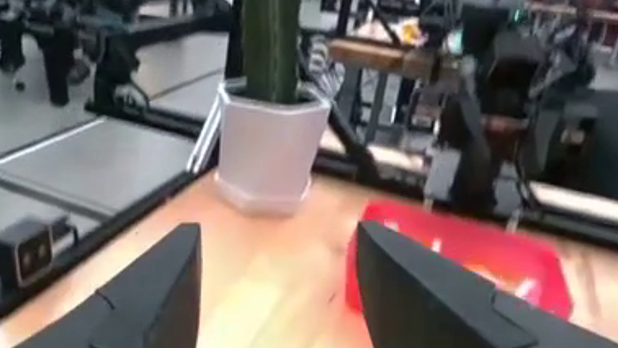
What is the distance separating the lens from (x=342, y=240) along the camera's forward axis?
62.5cm

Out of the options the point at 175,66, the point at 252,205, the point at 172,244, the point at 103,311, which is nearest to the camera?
the point at 103,311

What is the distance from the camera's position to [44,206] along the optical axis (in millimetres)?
2150

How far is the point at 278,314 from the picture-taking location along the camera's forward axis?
0.479 m

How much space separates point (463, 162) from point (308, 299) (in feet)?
1.144

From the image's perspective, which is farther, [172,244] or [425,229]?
[425,229]

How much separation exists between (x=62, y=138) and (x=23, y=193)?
691 millimetres

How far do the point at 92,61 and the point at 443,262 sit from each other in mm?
804

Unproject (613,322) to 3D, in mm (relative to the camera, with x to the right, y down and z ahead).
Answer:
(301, 148, 570)

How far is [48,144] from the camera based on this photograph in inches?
107.87

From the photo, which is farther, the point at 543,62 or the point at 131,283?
the point at 543,62

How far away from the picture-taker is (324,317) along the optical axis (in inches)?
19.19

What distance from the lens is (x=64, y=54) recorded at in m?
0.739

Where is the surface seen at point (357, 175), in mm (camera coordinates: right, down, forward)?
(67, 2, 788)

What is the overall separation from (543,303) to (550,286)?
0.63 inches

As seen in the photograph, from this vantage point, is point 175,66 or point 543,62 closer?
point 543,62

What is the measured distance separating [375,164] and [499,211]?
6.88 inches

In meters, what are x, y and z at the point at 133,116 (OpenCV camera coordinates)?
(-0.306, -0.099, 0.877)

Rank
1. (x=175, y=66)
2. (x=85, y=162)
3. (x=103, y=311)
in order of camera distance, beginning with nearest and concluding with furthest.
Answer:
(x=103, y=311) → (x=85, y=162) → (x=175, y=66)

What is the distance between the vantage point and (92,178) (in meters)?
2.459

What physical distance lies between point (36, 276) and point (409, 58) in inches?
67.27

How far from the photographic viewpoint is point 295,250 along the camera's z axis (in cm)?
58.6

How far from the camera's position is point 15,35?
694mm
